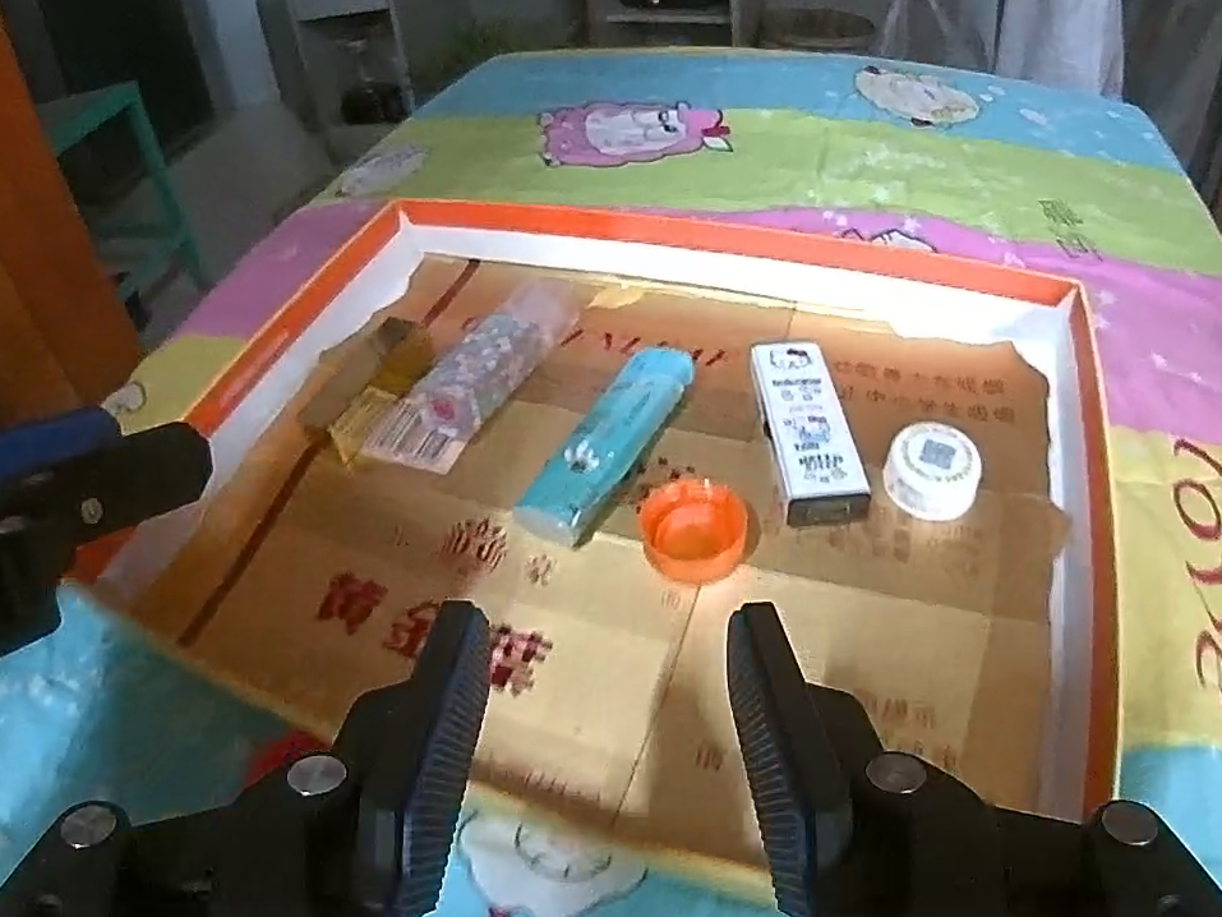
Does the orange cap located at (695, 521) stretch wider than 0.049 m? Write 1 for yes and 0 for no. 0
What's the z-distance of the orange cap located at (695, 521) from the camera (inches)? Close to 8.8 in.
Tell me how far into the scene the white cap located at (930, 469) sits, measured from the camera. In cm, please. Roughly 22.2 cm from the viewpoint.
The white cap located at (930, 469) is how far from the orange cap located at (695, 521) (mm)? Roughly 72 mm.
